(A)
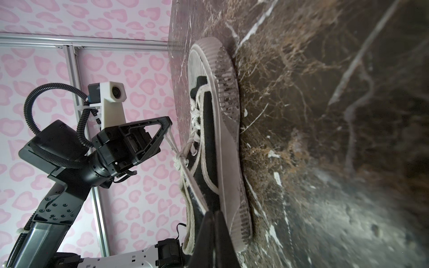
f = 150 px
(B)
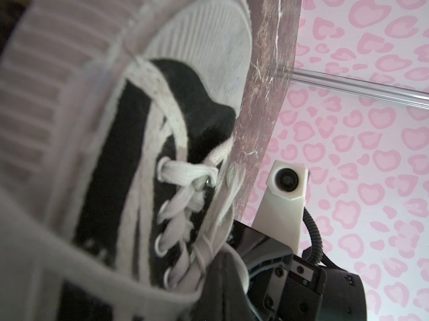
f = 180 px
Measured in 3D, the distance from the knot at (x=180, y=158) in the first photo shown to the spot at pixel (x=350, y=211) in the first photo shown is 0.151 metres.
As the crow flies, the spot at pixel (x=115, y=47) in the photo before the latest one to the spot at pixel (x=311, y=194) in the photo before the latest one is 0.855 metres.
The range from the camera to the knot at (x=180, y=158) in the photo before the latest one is 0.179 metres.
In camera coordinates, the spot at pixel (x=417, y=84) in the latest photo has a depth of 0.496 metres.
